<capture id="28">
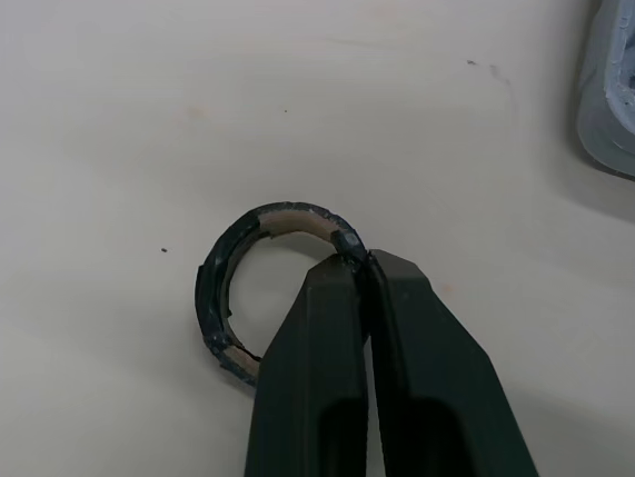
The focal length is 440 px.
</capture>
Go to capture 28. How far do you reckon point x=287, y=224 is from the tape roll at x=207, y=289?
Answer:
I get 2.2 cm.
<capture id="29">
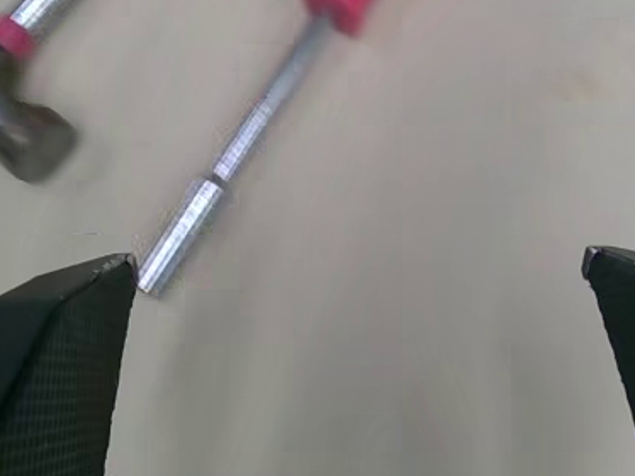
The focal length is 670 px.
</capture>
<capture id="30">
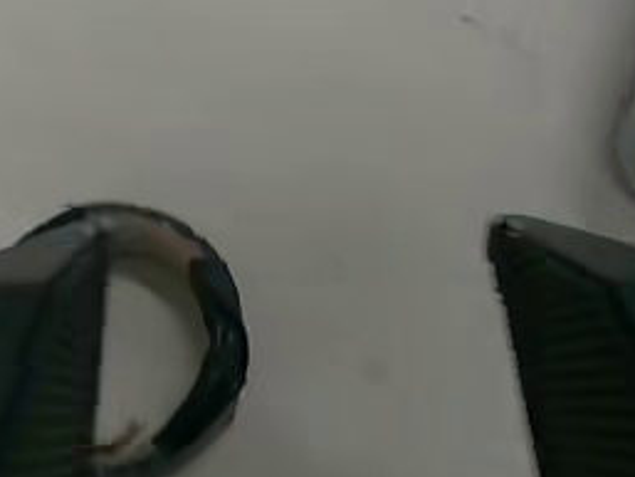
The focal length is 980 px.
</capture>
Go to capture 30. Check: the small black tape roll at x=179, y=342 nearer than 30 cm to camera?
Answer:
yes
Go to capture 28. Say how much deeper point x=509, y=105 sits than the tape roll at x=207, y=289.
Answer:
Depth difference is 3.1 cm.
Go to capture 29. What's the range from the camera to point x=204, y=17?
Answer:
I'd estimate 19.1 cm.
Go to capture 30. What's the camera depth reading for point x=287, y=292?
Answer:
That's 14.5 cm.
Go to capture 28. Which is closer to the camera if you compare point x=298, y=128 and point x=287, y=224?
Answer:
Going with point x=287, y=224.
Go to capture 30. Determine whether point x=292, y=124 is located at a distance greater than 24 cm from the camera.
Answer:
no
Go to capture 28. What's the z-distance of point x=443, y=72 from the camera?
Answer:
That's 13.0 cm.
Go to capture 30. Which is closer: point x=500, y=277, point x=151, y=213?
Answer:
Looks like point x=500, y=277.
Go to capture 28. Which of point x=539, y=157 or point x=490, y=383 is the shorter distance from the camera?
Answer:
Point x=490, y=383 is in front.
